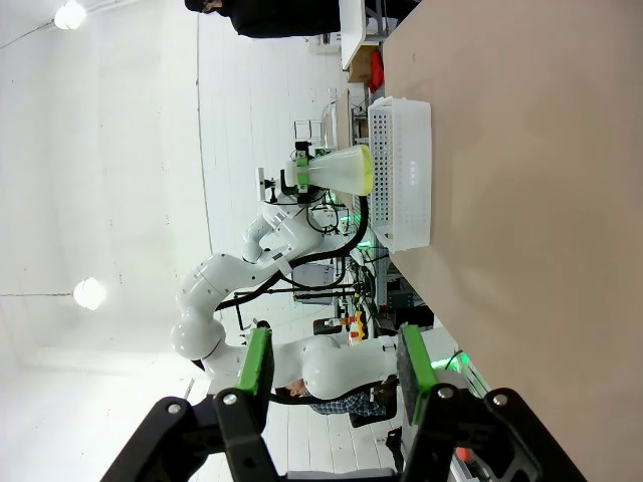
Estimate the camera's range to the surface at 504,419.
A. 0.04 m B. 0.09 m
B
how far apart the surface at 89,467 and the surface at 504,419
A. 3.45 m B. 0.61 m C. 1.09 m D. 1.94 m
A
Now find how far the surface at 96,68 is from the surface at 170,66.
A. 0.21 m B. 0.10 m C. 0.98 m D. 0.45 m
C
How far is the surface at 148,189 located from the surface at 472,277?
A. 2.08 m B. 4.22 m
B
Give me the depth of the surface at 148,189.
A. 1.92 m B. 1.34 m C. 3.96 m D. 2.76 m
C
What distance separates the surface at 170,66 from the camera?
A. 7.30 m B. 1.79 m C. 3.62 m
C
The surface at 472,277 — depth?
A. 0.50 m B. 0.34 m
A
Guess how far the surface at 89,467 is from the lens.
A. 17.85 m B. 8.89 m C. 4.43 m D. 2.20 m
D
